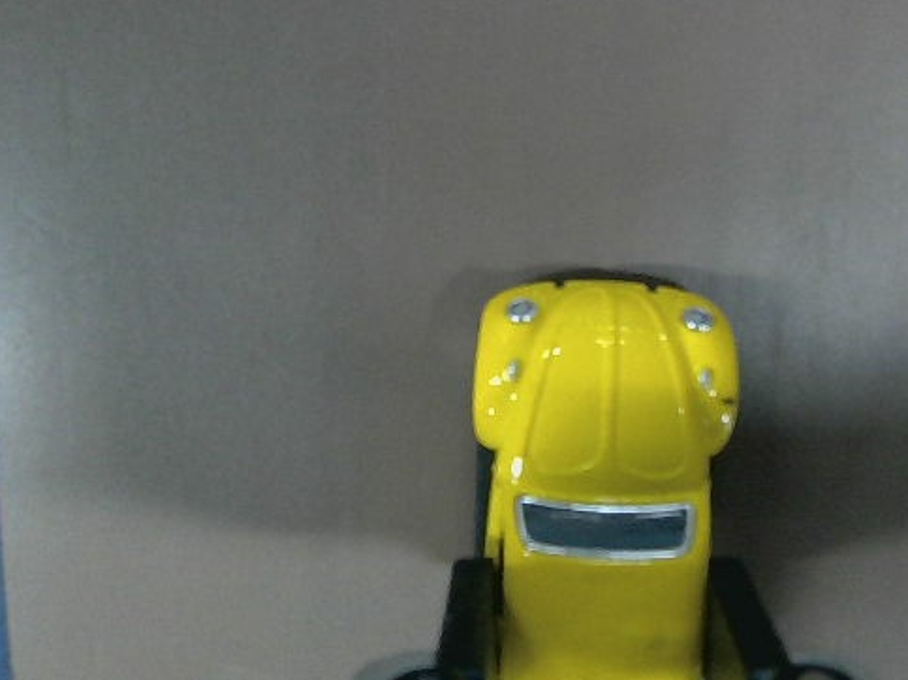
Q: Looking at this frame, how far are the fingertips from the car at (606, 372), in millimeters?
A: About 45 mm
